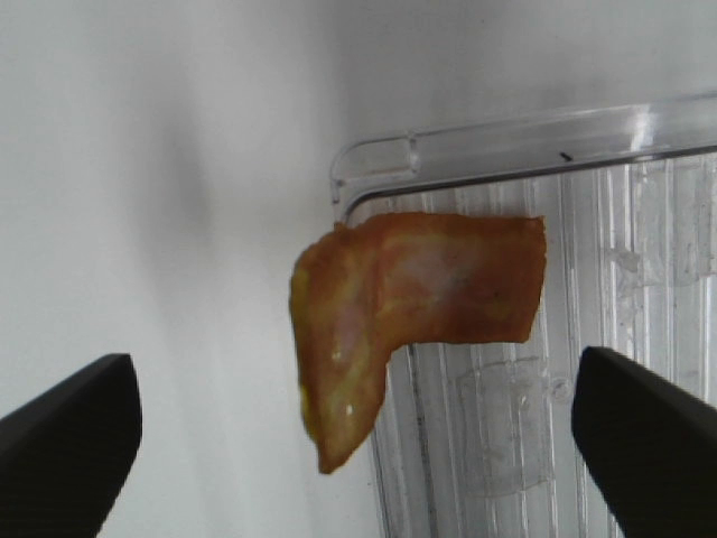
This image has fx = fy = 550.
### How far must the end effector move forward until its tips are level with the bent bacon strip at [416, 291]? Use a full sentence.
In the gripper's forward direction, the gap from the tips to the bent bacon strip at [416, 291] measures 5.8 centimeters.

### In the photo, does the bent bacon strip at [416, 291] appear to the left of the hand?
No.

